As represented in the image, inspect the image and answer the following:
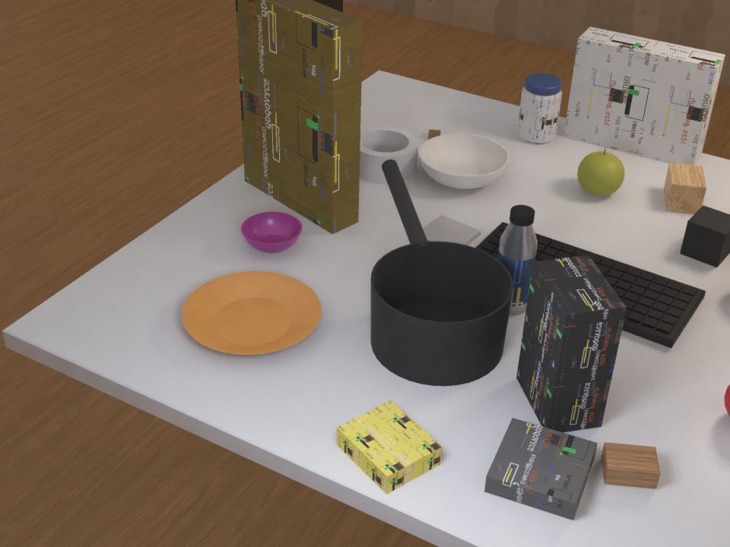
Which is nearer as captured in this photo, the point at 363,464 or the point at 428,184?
the point at 363,464

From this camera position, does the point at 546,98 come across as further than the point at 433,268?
Yes

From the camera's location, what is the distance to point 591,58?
1.629 meters

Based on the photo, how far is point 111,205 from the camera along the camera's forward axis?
3.205m

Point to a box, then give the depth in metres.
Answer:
(569,343), 1.052 metres

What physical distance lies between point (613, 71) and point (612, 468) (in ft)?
2.588

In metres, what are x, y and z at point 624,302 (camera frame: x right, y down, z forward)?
(0.336, 0.038, 1.305)

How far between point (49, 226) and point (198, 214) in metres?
1.758

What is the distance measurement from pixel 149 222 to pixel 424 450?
221.3 centimetres

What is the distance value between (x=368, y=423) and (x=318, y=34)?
1.705ft

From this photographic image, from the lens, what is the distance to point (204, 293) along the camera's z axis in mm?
1303

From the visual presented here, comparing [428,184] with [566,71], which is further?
[566,71]

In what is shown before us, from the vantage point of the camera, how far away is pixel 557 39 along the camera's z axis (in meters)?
4.329

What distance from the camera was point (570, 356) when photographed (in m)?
1.064

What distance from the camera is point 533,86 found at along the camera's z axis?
164.4 centimetres

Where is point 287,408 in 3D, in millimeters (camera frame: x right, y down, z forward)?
(-88, 154, 1152)

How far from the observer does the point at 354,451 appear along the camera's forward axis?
42.29 inches

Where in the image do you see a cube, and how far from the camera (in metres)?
[707, 236], 1.394 metres

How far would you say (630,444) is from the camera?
1.081 m
